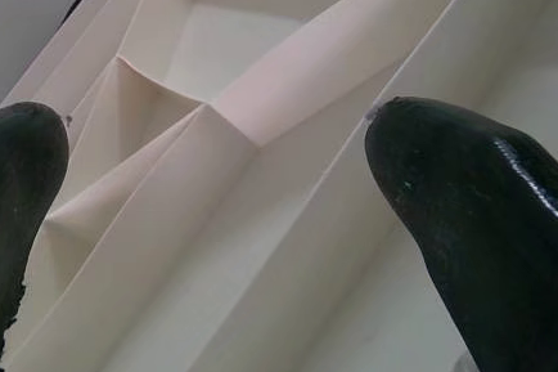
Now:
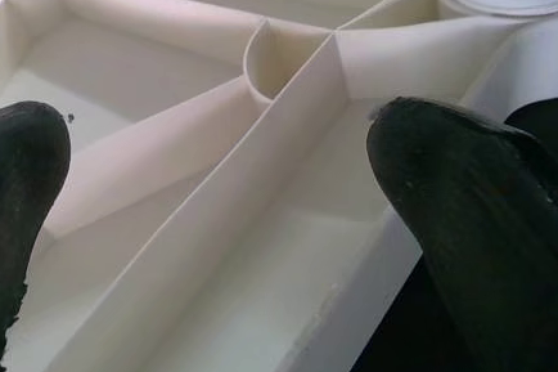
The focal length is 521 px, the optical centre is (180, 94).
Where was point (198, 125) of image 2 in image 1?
out of view
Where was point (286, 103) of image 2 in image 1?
out of view
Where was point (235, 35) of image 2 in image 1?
out of view
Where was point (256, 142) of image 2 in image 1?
out of view
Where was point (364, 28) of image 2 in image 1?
out of view
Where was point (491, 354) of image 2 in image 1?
on the gripper
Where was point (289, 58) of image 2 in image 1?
out of view
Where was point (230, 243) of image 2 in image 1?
hidden
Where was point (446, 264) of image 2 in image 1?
on the gripper
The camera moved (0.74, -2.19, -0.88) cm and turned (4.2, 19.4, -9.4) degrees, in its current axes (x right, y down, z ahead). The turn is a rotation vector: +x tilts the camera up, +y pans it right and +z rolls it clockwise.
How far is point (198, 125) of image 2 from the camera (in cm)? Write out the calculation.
Same point in image 1: out of view, so can't triangulate
Depth by eye: about 18.6 cm
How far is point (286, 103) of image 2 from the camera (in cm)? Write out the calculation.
Same point in image 1: out of view, so can't triangulate
Depth by eye: about 17.2 cm
